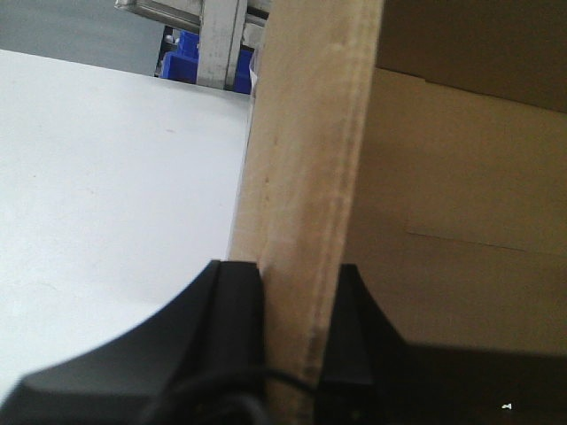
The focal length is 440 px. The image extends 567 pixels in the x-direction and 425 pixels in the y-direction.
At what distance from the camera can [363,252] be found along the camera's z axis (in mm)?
357

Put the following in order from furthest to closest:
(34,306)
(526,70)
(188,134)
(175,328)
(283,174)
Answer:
(188,134) → (34,306) → (526,70) → (283,174) → (175,328)

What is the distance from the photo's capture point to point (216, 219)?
25.05 inches

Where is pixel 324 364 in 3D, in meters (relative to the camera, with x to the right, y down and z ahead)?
(0.009, 0.029, 0.075)

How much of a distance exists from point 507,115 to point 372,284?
195 millimetres

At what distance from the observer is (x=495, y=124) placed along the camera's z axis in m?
0.39

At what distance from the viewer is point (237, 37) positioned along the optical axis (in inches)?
27.22

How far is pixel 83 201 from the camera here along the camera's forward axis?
1.876 ft

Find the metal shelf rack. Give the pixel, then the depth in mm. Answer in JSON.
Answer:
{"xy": [217, 40], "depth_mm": 693}

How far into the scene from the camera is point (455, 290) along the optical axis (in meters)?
0.37

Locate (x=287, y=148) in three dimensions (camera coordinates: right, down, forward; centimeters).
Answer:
(0.3, -1.2, 11.3)

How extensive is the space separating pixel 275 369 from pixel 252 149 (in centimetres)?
18.3

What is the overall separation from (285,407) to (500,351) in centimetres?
37.9

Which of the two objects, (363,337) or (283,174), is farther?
(283,174)

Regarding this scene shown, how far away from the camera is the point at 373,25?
0.266 ft

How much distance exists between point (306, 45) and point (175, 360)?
0.266 ft

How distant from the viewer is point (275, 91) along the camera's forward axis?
0.16 meters

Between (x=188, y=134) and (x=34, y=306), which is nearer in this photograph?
(x=34, y=306)

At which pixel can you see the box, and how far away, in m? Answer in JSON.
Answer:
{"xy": [306, 177], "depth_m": 0.090}
